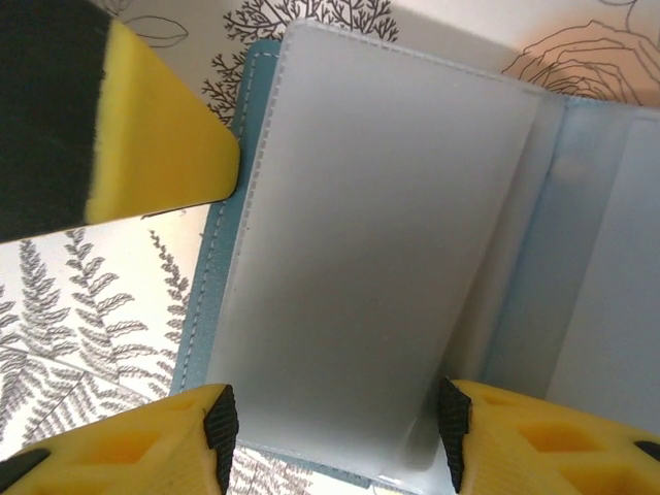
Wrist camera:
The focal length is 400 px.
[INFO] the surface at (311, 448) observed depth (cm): 10
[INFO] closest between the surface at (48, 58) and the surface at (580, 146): surface at (48, 58)
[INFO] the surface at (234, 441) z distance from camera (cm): 9
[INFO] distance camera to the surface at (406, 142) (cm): 9
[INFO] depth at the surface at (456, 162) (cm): 9
